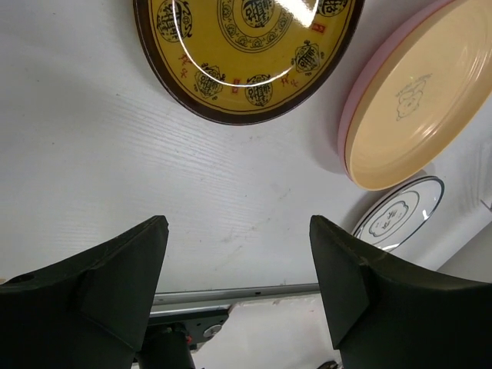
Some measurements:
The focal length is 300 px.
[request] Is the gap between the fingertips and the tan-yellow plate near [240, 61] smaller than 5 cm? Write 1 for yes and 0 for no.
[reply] 0
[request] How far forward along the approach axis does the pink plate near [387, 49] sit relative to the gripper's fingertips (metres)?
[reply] approx. 0.145 m
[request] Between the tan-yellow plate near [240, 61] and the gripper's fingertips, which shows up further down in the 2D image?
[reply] the gripper's fingertips
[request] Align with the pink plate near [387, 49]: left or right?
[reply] right
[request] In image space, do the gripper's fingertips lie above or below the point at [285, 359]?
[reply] above
